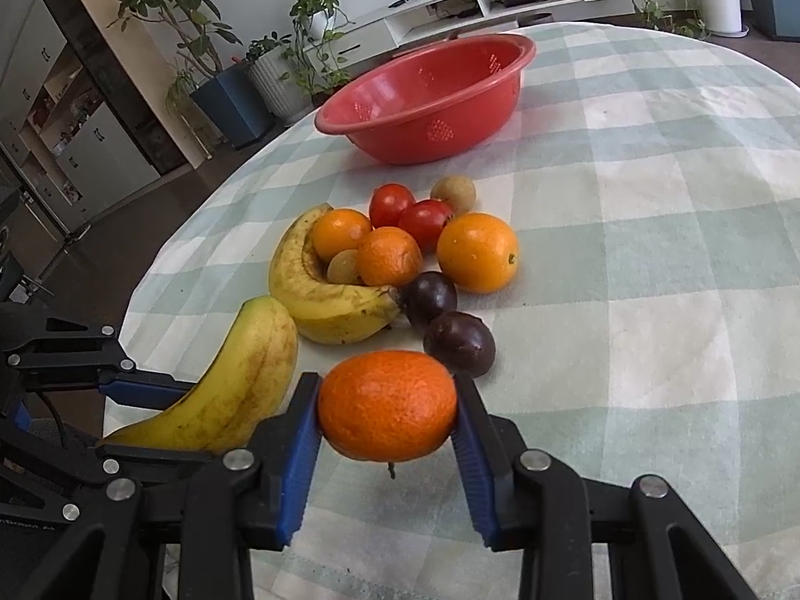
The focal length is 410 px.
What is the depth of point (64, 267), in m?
3.449
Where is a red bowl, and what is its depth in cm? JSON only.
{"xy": [458, 73], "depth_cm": 36.2}
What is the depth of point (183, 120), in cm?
276.4
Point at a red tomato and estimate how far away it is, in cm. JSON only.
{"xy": [391, 199], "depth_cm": 24.2}
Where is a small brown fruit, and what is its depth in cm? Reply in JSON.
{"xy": [454, 190], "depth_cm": 23.2}
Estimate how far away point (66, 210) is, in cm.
403.2
